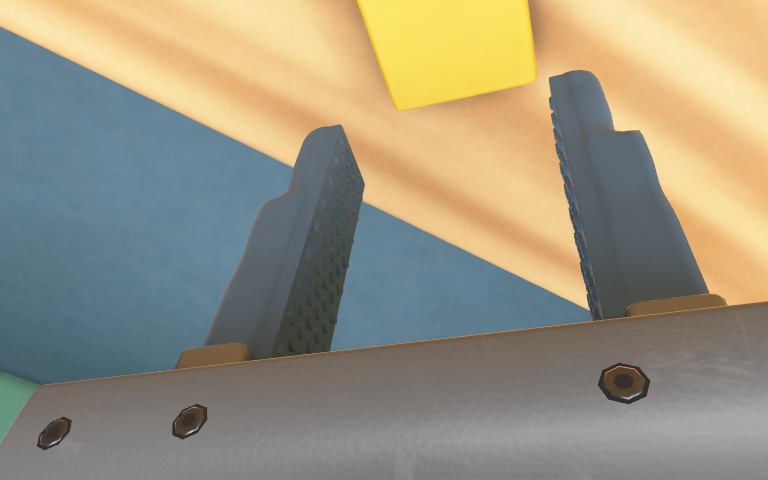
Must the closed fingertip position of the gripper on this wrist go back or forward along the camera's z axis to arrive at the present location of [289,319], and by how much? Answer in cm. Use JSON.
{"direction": "back", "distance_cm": 4.6}

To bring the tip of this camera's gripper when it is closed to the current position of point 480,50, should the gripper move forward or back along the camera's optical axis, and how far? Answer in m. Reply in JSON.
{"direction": "forward", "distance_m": 0.039}

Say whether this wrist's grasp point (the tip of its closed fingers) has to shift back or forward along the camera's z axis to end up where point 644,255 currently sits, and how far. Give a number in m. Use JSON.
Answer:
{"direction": "back", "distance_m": 0.064}

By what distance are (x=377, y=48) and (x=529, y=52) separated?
0.159ft

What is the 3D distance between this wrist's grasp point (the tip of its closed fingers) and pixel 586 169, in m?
0.050

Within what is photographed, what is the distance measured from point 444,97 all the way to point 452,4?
0.033 metres

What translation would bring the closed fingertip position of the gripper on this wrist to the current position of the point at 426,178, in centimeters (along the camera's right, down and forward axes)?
(0.1, 0.2, 9.3)

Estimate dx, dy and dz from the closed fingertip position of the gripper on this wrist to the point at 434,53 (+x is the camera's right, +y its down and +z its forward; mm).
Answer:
(0, -33, 40)

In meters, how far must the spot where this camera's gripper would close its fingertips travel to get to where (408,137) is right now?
0.083

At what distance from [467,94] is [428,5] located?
34mm

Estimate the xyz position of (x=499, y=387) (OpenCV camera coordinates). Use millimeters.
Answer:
(12, 16, 64)

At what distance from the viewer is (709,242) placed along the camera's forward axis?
0.824 ft

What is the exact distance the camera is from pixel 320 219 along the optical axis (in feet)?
0.418

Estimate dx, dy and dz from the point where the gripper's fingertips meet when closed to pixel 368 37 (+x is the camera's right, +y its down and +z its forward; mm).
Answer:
(-22, -44, 57)

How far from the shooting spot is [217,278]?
1.386m

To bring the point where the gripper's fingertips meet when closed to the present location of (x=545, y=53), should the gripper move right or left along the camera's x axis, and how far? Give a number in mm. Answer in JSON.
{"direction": "right", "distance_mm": 39}

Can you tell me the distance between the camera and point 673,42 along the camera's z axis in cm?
19.9

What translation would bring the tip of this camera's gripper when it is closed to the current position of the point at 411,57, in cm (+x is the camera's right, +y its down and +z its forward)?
(-0.8, -3.2, 4.2)

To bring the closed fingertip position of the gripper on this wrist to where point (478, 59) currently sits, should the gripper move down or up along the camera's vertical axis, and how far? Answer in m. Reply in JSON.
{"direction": "up", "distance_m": 0.031}

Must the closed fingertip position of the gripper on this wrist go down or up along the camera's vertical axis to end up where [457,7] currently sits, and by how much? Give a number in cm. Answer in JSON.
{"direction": "up", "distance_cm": 4.3}
